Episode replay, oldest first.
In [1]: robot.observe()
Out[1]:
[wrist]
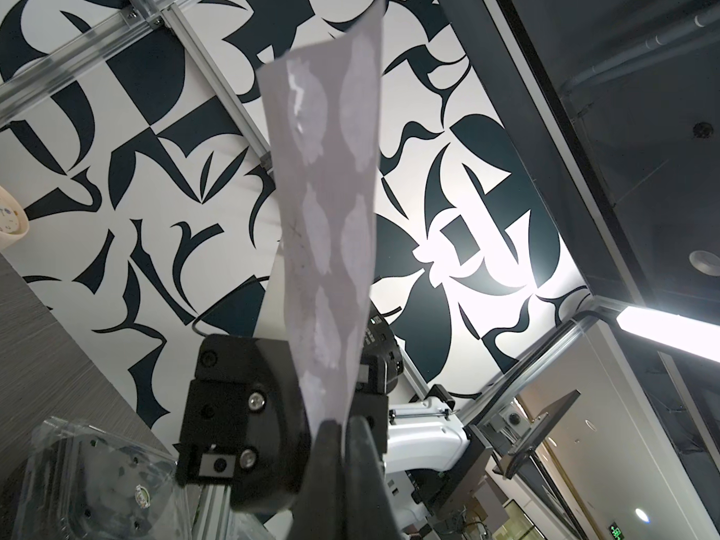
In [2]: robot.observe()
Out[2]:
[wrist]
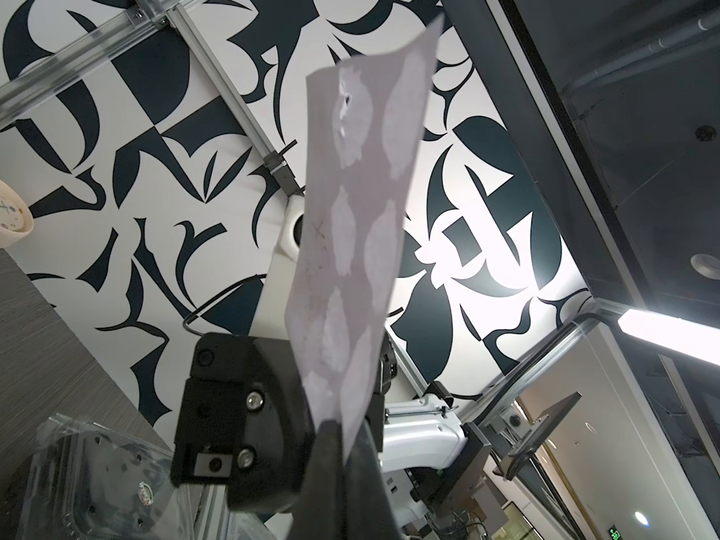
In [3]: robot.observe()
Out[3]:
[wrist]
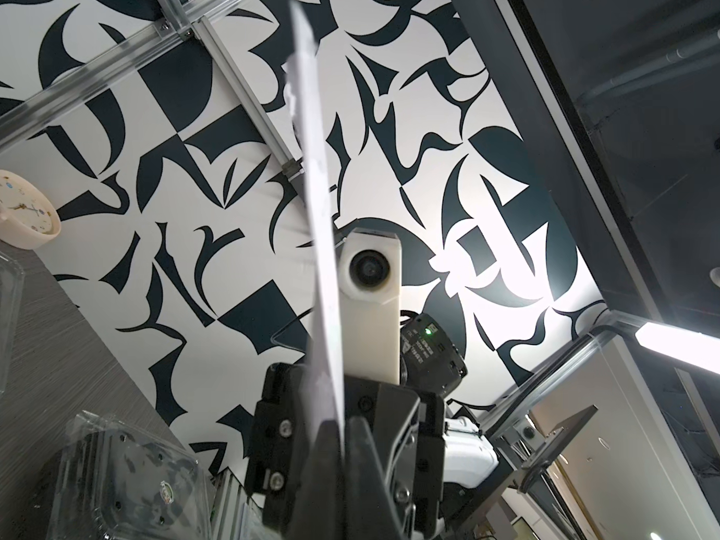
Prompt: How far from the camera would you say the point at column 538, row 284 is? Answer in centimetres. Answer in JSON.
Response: {"result_cm": 85.3}

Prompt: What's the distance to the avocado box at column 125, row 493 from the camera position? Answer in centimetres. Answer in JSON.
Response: {"result_cm": 37.1}

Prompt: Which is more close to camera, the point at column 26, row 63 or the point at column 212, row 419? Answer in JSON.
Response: {"result": "point at column 26, row 63"}

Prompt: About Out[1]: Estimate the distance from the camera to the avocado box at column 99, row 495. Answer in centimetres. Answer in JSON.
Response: {"result_cm": 36.2}

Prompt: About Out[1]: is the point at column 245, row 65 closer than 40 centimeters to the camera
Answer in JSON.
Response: {"result": false}

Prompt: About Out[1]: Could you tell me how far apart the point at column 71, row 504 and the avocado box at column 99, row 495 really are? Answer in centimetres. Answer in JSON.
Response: {"result_cm": 3.5}

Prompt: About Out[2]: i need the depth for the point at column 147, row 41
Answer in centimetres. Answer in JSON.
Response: {"result_cm": 60.3}

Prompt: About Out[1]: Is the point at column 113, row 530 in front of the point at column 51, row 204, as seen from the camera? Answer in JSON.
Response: {"result": true}

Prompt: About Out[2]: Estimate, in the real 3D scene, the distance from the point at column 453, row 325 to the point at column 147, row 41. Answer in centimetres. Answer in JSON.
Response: {"result_cm": 83.2}

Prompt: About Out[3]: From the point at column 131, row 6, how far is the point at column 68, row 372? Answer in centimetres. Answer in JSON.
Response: {"result_cm": 56.0}

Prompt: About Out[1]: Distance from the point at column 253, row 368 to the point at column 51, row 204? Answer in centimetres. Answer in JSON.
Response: {"result_cm": 69.4}

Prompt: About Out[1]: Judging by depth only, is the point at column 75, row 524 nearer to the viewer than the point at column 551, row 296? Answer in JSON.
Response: {"result": true}

